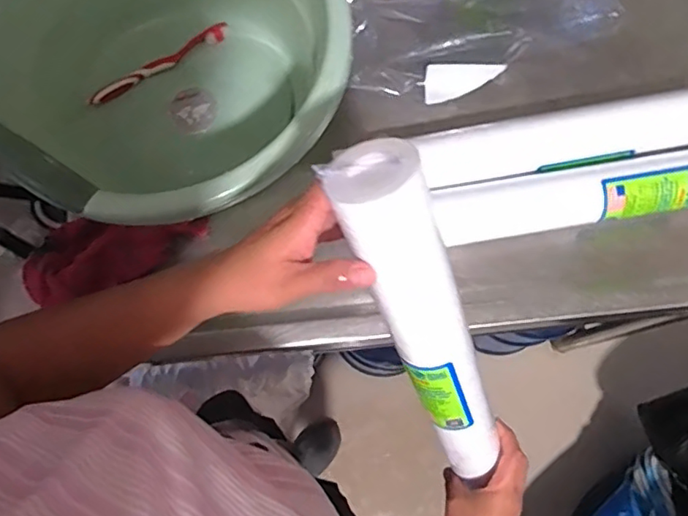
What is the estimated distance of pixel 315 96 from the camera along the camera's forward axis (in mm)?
497

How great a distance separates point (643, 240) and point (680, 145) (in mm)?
110

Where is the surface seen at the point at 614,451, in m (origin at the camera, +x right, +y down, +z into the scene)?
(0.664, 0.475, 1.392)

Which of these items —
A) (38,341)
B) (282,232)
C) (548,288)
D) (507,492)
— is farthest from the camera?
(548,288)

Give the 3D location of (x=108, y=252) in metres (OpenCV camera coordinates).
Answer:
(-0.247, -0.006, 0.594)

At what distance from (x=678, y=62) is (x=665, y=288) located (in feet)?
0.987

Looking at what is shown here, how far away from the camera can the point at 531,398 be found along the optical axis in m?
1.391

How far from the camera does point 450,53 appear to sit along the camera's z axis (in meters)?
0.653

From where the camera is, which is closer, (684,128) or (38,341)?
(38,341)

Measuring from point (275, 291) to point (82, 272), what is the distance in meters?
0.320

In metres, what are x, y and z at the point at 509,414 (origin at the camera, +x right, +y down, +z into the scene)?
(0.406, 0.384, 1.389)

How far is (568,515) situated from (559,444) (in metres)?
0.175

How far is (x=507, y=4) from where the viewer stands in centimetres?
65.3

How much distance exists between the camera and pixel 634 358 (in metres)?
1.467

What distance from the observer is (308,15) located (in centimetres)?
58.0

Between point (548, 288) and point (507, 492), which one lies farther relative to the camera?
point (548, 288)

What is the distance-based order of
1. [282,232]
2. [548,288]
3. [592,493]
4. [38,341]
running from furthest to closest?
1. [592,493]
2. [548,288]
3. [38,341]
4. [282,232]

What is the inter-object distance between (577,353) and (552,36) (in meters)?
0.991

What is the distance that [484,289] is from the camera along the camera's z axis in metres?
0.618

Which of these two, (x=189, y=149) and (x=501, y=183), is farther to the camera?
(x=189, y=149)

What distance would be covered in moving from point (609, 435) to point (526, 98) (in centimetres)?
107.3

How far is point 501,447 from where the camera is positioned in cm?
57.9

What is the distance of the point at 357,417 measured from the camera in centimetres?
141.2
